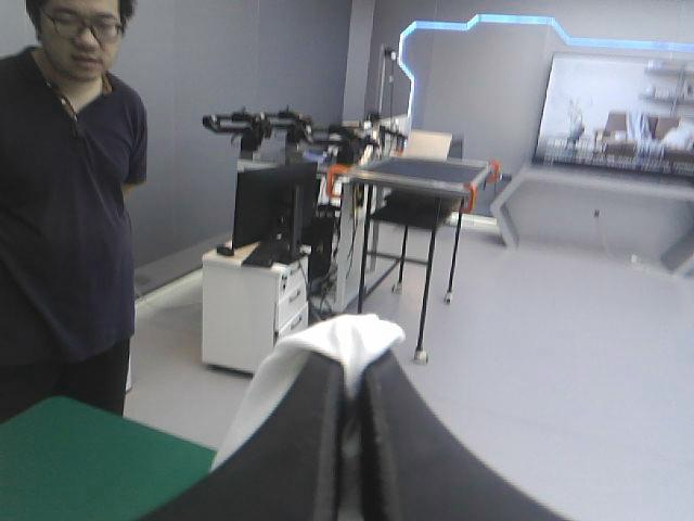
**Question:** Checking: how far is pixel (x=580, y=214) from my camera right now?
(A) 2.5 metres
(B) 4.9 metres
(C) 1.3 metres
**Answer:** (B) 4.9 metres

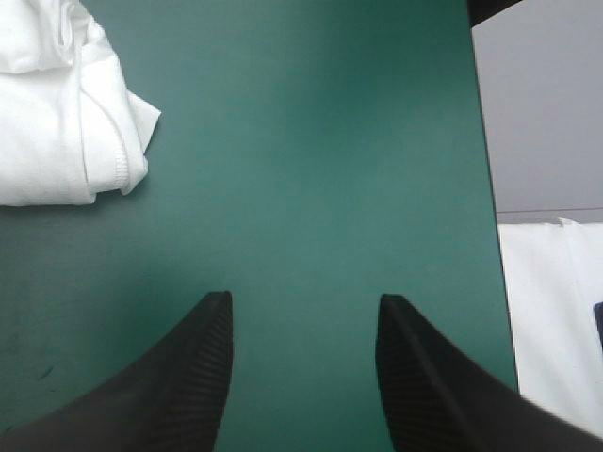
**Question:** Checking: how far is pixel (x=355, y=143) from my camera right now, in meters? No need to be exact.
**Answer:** 0.3 metres

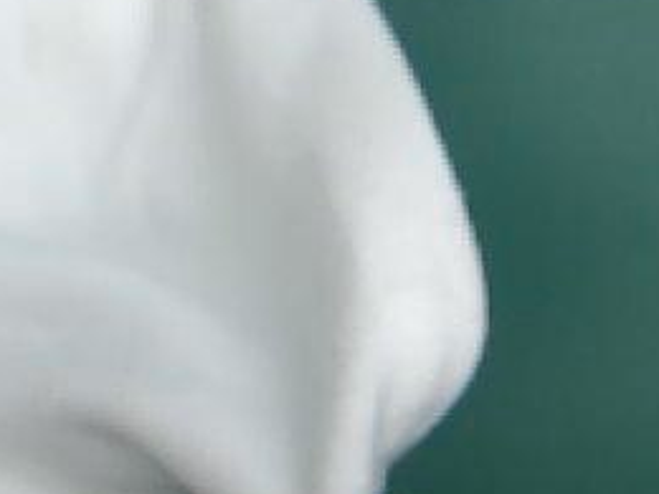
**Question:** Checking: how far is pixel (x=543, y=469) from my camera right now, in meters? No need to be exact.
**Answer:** 0.2 metres

